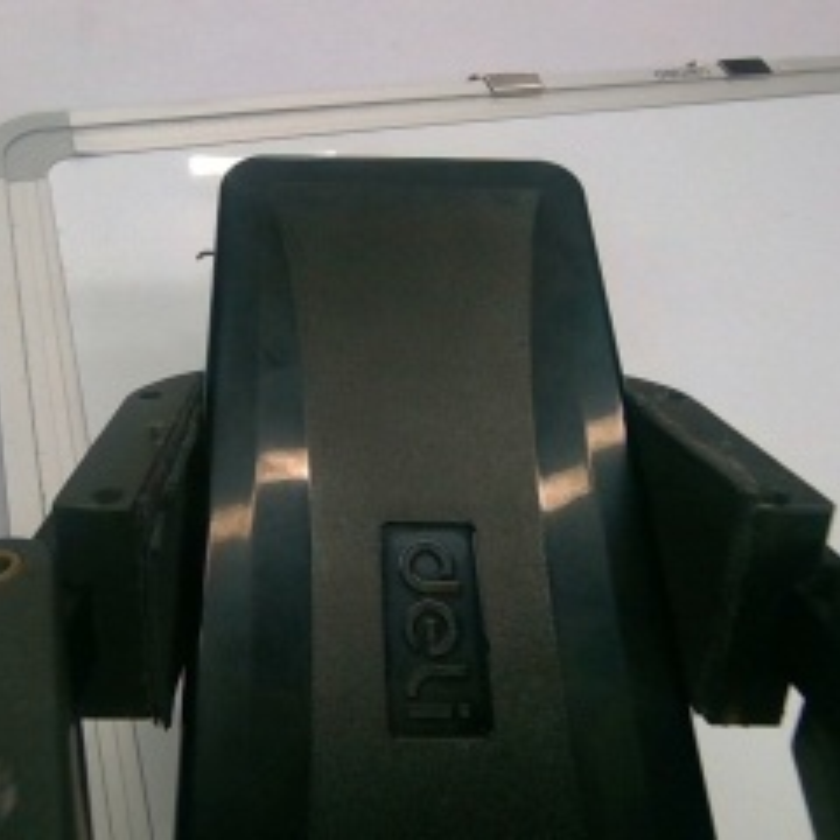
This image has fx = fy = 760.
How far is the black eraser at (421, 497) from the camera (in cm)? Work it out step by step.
Physical span ~ 4.7 cm
Edge pixels: (204, 497), (628, 497)
Apparent span = 628 - 204 = 424 px
Distance from the camera = focal length * physical span / apparent span = 760 * 4.7 / 424 = 8.4 cm
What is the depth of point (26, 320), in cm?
17.2
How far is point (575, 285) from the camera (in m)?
0.10
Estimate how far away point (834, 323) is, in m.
0.21
